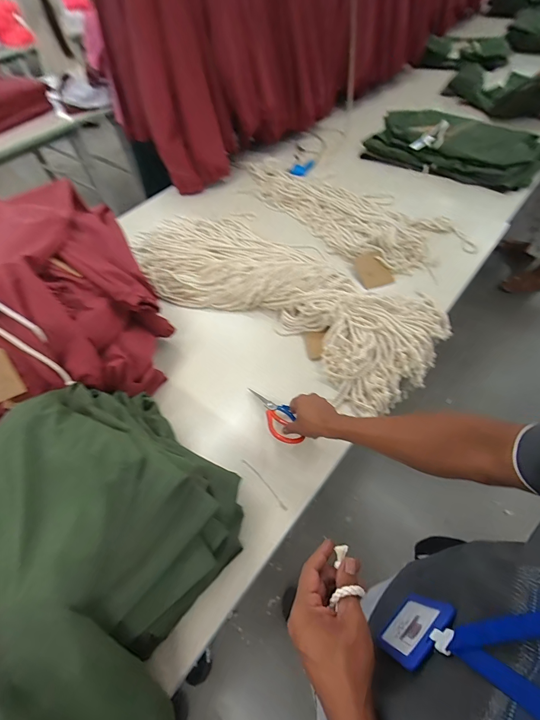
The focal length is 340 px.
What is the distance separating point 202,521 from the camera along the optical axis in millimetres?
492

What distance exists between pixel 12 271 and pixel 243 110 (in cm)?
105.1

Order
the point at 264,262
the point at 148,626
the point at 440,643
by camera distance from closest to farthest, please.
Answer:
the point at 440,643 → the point at 148,626 → the point at 264,262

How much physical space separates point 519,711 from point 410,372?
0.641m

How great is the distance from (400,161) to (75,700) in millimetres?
1701

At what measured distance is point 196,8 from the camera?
1.072m

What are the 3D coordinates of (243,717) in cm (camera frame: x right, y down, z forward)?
(-8.0, 107.9, 98.6)

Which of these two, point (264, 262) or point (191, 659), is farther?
point (264, 262)

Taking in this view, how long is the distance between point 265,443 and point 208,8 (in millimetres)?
1358

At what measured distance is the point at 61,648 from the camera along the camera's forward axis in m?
0.391

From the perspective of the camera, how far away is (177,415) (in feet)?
2.507

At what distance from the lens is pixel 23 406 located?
1.725 feet

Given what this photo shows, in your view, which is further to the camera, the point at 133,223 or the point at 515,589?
the point at 133,223

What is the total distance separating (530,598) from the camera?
0.702 ft

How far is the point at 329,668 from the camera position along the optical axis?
290 millimetres

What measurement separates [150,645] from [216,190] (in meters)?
1.386

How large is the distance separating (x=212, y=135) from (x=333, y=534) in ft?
5.066

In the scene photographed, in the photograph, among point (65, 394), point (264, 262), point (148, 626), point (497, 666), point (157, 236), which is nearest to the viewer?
point (497, 666)

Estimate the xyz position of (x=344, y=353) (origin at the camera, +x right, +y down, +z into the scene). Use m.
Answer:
(0.173, -0.014, 0.773)

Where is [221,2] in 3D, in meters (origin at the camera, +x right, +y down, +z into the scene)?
(-0.152, -1.141, 1.103)

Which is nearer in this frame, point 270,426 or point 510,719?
point 510,719

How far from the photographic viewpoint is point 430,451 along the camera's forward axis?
433mm

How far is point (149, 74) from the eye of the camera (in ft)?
3.731
